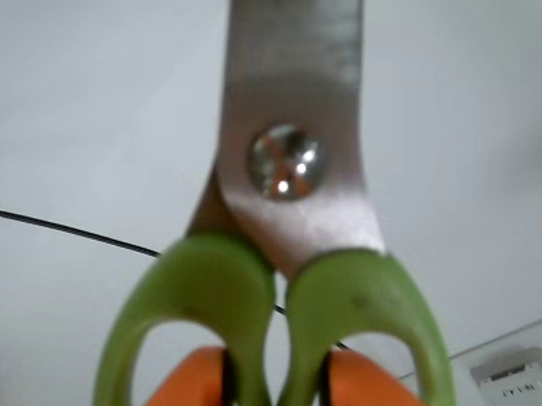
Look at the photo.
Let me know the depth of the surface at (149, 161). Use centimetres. 52.8 centimetres
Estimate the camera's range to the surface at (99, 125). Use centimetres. 52.5 centimetres
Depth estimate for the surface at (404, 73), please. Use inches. 15.8 inches
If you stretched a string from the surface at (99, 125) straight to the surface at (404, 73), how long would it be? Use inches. 12.9 inches
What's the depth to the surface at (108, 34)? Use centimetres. 40.6 centimetres
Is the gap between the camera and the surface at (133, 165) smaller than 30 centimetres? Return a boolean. false
